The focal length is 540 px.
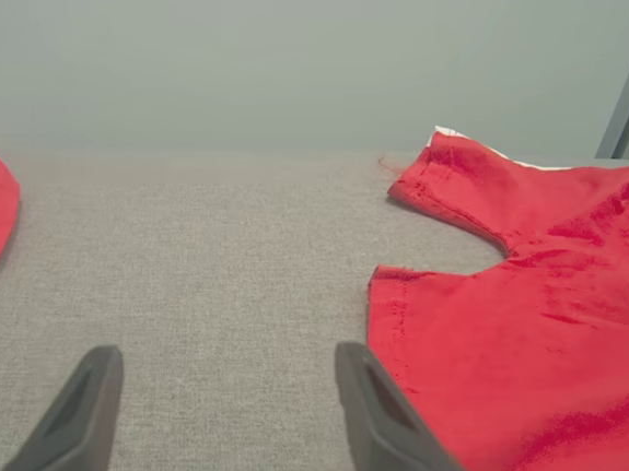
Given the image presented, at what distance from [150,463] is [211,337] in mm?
71

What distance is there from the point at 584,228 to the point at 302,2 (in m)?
0.485

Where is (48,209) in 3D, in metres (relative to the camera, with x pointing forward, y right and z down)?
(0.338, -0.174, -0.018)

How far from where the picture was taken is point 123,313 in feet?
0.842

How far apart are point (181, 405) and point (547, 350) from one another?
0.563 feet

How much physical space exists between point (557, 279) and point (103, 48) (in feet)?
2.003

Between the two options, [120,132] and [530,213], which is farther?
[120,132]

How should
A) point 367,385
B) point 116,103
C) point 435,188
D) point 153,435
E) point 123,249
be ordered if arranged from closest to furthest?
point 367,385 → point 153,435 → point 123,249 → point 435,188 → point 116,103

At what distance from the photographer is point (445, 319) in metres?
0.273

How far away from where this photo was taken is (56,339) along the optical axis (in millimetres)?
237

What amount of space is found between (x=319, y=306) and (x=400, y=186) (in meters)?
0.136

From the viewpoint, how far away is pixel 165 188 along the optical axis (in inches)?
15.12

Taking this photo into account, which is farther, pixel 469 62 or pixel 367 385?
pixel 469 62

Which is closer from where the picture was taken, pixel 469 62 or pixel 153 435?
pixel 153 435

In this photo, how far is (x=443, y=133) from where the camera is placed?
47.5 centimetres

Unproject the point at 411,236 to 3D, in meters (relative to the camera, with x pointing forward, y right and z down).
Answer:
(0.347, 0.059, 0.002)

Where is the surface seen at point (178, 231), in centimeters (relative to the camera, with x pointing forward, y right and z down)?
(32.8, -8.4, -0.3)

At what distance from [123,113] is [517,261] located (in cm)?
58.8

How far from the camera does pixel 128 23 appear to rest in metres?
0.674

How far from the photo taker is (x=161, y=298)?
269 mm

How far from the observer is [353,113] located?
0.784 metres

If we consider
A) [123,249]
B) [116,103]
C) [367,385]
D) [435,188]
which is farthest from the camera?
[116,103]

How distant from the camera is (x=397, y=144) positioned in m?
0.818
